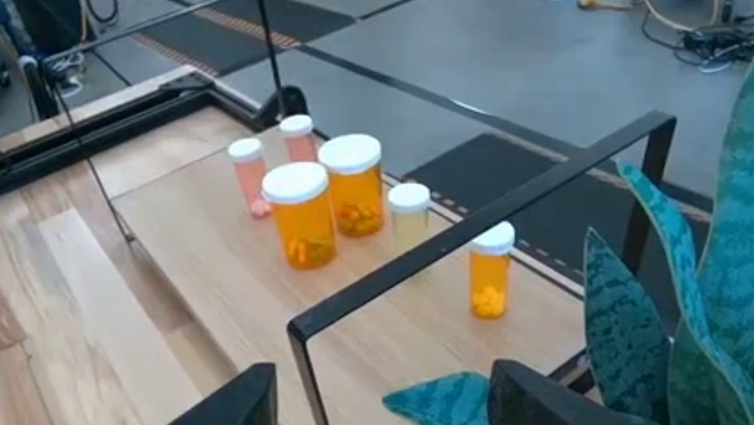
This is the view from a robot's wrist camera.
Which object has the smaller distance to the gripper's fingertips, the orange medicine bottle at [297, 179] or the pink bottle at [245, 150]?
the orange medicine bottle
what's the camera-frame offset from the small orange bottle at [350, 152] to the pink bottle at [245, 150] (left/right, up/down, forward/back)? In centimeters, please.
left by 7.9 cm, up by 1.0 cm and forward by 3.7 cm
